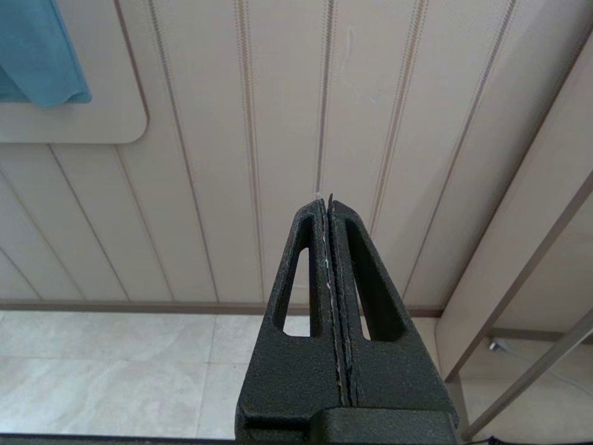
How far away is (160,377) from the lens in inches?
36.08

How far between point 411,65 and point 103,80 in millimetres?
441

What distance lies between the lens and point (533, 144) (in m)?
0.643

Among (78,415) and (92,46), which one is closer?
(92,46)

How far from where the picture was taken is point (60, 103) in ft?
1.863

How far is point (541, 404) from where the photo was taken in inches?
35.86

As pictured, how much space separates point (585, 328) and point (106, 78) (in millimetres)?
732

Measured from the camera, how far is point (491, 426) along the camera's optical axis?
875 mm

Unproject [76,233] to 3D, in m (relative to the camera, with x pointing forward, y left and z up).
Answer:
(0.822, 0.457, -0.024)

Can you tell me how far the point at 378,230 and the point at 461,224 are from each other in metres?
0.165

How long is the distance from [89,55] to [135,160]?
0.191m

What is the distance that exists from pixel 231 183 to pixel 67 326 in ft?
2.042

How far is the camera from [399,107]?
62.6cm

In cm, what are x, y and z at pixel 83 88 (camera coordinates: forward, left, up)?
(57.2, 30.7, 19.3)

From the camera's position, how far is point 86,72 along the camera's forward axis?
0.560 metres

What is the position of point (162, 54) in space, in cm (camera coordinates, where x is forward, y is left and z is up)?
(56.0, 18.8, 23.6)

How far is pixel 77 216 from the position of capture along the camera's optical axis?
78.3cm

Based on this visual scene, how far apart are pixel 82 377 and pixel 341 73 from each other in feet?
2.849

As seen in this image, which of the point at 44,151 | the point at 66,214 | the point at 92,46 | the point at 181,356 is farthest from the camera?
the point at 181,356

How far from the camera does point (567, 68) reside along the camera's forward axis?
22.94 inches

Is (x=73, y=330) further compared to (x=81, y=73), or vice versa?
(x=73, y=330)

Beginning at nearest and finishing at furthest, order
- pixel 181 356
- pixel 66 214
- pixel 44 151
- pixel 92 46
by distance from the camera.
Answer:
pixel 92 46
pixel 44 151
pixel 66 214
pixel 181 356

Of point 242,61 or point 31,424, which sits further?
point 31,424
